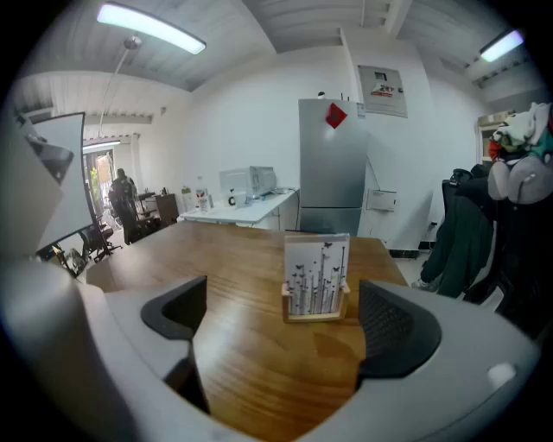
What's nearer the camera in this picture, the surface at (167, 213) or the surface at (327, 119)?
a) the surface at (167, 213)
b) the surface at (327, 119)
b) the surface at (327, 119)

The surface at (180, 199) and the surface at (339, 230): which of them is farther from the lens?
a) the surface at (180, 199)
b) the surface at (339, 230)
a) the surface at (180, 199)

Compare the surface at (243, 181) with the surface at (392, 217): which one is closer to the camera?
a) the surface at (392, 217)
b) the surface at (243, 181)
b) the surface at (243, 181)

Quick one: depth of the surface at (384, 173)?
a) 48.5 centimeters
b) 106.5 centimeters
b) 106.5 centimeters

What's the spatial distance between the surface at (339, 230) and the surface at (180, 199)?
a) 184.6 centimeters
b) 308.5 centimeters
b) 308.5 centimeters

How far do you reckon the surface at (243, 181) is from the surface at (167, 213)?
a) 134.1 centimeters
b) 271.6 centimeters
b) 271.6 centimeters

